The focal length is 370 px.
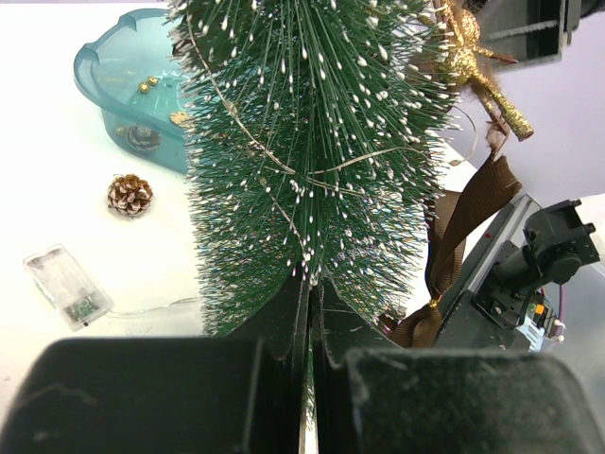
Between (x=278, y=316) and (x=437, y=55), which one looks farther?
(x=437, y=55)

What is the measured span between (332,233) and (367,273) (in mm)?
26

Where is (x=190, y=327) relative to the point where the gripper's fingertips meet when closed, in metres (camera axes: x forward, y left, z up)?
(0.204, 0.113, -0.077)

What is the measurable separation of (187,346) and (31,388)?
0.013 m

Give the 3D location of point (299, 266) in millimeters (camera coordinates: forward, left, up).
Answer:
(146, 3, -15)

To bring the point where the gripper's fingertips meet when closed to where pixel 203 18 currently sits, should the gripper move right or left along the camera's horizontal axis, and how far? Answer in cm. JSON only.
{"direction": "left", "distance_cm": 3.0}

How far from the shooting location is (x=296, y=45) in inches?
4.10

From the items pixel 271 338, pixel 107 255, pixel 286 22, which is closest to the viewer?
pixel 271 338

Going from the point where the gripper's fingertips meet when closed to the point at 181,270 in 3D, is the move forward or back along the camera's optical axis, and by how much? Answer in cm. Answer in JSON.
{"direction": "forward", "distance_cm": 23.4}

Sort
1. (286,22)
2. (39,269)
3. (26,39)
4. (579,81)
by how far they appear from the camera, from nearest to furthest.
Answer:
(286,22)
(39,269)
(26,39)
(579,81)

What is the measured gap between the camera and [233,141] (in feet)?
0.400

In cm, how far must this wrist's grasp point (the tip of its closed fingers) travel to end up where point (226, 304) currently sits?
4.2

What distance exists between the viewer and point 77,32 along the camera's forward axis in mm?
542

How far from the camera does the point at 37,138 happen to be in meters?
0.409

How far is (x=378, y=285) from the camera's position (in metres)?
0.154

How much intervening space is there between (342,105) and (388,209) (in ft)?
0.139

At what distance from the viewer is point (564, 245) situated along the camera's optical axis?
465 mm

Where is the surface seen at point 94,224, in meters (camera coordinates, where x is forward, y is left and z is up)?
(0.375, 0.219, 0.003)

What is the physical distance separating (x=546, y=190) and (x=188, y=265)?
0.756 meters

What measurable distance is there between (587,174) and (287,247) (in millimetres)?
810

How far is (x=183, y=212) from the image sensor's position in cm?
42.8

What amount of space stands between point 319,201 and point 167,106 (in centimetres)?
47.3

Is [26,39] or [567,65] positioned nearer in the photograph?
[26,39]

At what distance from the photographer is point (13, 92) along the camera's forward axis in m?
0.434

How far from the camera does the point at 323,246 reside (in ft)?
0.455

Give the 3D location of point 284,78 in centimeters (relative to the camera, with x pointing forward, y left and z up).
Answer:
(10.9, 0.7, 4.4)

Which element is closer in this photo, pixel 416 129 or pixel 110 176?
pixel 416 129
